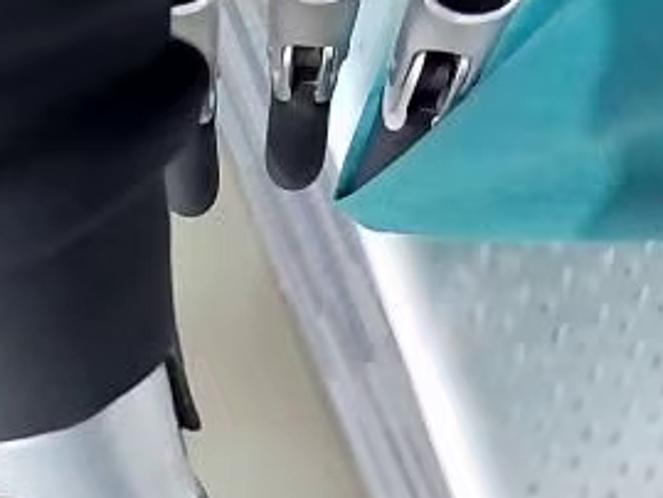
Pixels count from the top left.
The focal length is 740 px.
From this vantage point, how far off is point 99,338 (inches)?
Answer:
2.6
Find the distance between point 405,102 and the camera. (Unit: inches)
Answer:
4.9
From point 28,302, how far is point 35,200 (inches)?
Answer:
0.4
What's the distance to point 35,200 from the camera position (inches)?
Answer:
2.1
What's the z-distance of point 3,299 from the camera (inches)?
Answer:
2.3
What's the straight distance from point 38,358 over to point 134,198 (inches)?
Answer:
0.7
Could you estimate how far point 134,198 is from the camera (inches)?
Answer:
2.4
